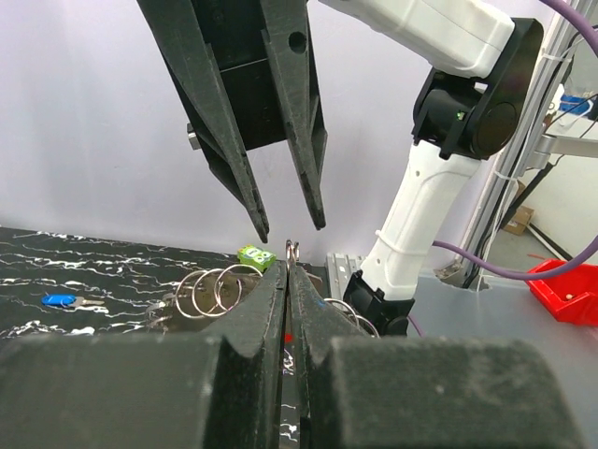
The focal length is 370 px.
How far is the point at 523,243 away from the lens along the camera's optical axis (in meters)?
2.849

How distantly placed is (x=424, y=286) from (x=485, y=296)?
12.7cm

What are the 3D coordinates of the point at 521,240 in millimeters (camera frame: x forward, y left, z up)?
(2879, -1825, -106)

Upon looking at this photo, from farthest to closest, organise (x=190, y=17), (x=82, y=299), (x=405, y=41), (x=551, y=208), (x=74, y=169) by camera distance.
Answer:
(x=551, y=208)
(x=74, y=169)
(x=82, y=299)
(x=405, y=41)
(x=190, y=17)

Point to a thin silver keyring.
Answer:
(292, 249)

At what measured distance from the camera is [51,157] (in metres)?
0.720

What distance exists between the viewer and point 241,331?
0.262ft

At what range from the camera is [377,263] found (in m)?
0.471

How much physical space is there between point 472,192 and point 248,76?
680 mm

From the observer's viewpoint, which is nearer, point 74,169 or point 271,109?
point 271,109

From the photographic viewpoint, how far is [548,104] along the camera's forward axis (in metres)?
0.608

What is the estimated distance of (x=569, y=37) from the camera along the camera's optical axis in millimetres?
554

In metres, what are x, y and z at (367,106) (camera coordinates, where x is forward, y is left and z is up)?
(0.663, -0.137, 0.220)

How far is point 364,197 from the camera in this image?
2.465ft

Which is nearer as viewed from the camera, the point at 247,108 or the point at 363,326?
the point at 247,108

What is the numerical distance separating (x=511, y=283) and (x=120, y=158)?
34.51 inches

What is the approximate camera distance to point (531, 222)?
2983 millimetres

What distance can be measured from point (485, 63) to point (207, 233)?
603 millimetres
